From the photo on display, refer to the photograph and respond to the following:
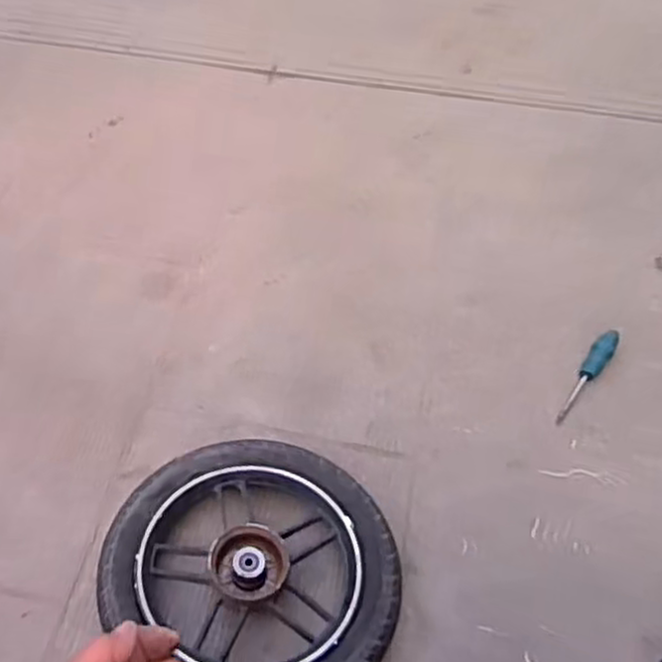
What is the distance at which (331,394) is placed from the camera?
3.564 feet

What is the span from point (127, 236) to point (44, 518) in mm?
525

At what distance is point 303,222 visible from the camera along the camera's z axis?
1.30 meters

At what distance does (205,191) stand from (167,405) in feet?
1.55

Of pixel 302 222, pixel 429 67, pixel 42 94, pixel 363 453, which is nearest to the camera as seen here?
pixel 363 453

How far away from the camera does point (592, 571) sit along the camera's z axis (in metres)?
0.94

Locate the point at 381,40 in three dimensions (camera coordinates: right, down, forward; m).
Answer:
(0.104, -0.638, 1.699)

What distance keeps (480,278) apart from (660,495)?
1.397ft

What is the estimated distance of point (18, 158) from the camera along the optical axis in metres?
1.35

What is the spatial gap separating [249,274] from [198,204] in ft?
0.65

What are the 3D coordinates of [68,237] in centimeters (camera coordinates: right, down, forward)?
(-44.4, -15.7, 122.3)

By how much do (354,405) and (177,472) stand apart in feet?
0.95

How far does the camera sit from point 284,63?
5.291 feet

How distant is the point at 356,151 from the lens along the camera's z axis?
56.56 inches

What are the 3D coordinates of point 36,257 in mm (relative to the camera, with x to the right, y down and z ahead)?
(-485, -120, 1181)

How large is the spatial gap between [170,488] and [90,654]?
0.56 metres

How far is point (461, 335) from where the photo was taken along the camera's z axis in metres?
1.17

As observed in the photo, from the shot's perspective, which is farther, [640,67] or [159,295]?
[640,67]

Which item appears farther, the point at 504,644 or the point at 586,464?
the point at 586,464

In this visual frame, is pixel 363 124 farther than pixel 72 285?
Yes

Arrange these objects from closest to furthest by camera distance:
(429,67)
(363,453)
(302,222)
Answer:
(363,453) → (302,222) → (429,67)

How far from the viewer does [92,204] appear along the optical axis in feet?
4.25

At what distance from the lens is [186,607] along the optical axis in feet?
2.86
